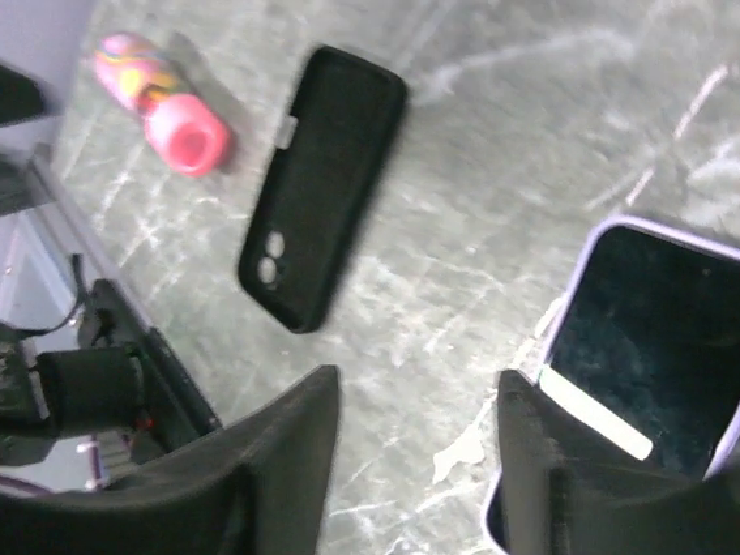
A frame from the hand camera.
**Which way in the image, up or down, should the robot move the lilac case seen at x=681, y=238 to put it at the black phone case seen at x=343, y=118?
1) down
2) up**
2) up

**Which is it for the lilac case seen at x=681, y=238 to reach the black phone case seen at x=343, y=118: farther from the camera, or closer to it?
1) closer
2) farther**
2) farther

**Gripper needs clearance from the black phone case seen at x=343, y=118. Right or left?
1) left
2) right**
2) right

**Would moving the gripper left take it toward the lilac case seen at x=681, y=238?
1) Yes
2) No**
2) No

